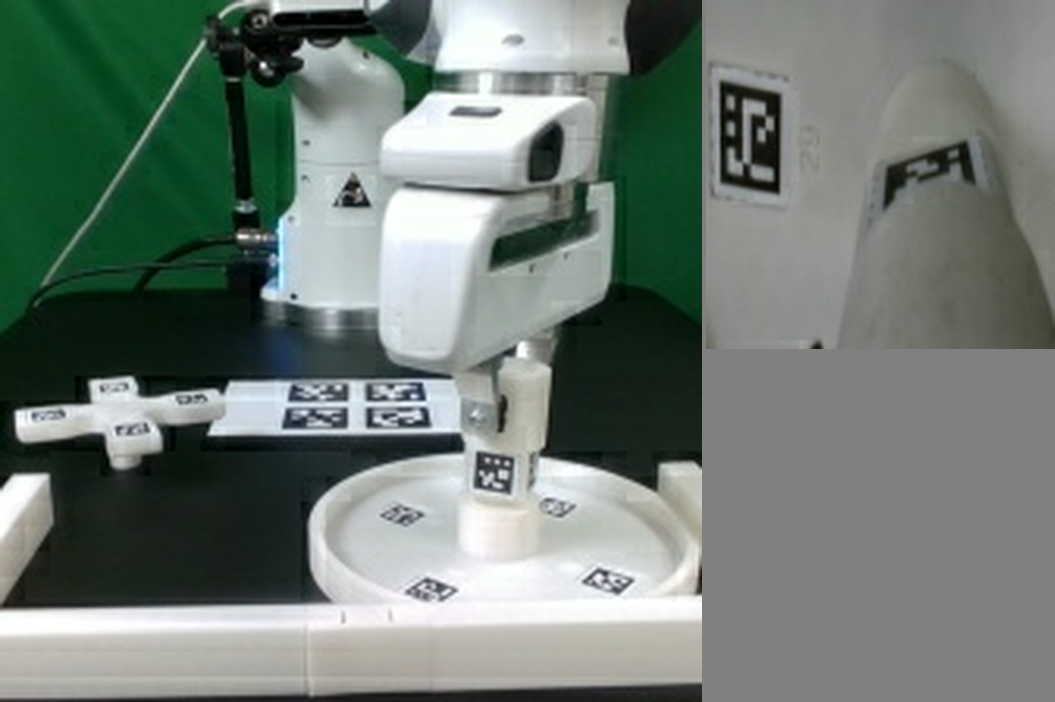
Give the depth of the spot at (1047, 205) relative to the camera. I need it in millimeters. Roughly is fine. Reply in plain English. I'd say 144 mm.
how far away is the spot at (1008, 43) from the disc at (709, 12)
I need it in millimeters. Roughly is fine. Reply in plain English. ~93 mm
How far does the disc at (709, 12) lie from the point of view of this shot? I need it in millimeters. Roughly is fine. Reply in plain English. It's about 144 mm away.
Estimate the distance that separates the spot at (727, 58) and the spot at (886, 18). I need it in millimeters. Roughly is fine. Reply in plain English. Close to 51 mm.
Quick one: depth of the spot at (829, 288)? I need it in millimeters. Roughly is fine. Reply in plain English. 158 mm from the camera.
